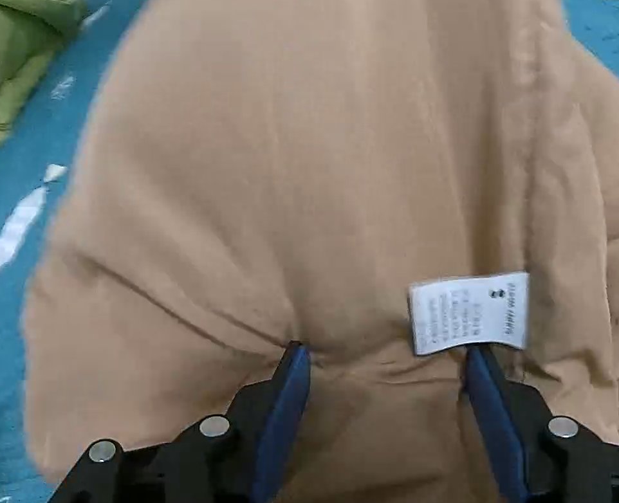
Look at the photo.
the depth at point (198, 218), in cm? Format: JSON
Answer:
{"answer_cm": 12.4}
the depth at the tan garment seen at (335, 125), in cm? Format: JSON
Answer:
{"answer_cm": 11.2}
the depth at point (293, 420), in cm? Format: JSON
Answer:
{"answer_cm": 9.2}
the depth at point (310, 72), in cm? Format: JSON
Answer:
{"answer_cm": 11.6}
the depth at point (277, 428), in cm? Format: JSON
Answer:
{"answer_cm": 8.1}
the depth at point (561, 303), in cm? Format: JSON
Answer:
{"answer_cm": 8.9}
